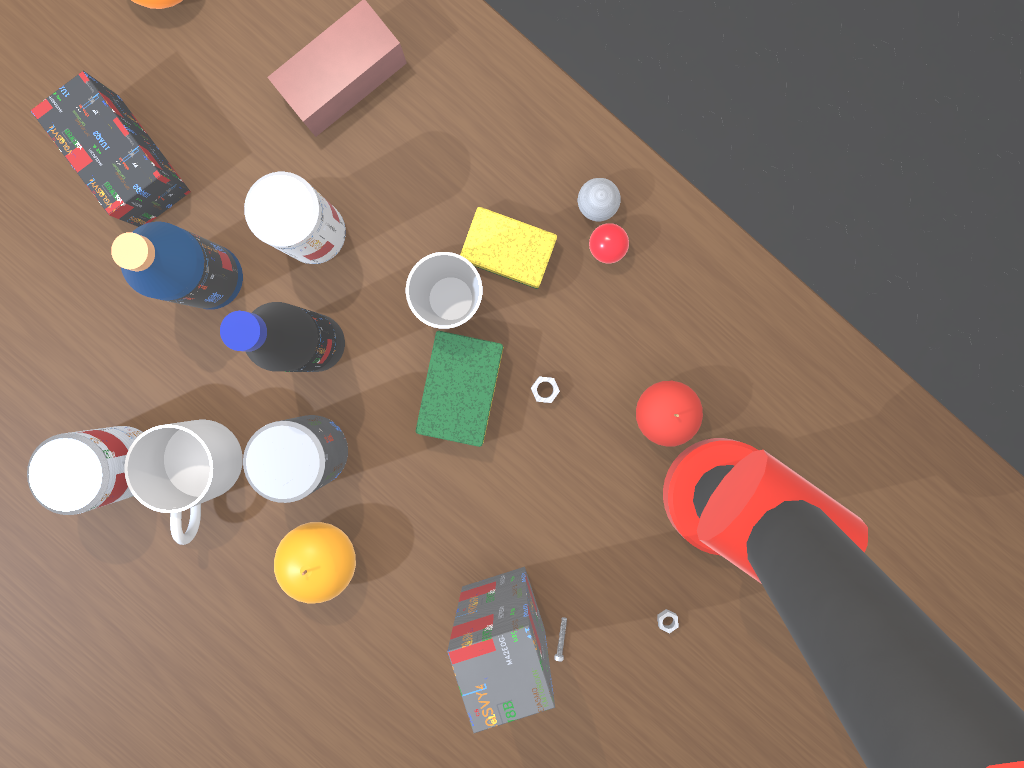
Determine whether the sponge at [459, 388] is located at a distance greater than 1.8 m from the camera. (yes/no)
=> no
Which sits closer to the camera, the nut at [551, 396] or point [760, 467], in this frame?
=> point [760, 467]
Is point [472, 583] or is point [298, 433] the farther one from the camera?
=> point [472, 583]
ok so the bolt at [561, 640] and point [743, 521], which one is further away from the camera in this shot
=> the bolt at [561, 640]
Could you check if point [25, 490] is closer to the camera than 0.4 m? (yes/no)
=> no
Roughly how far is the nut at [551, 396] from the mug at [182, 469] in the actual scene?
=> about 0.387 m
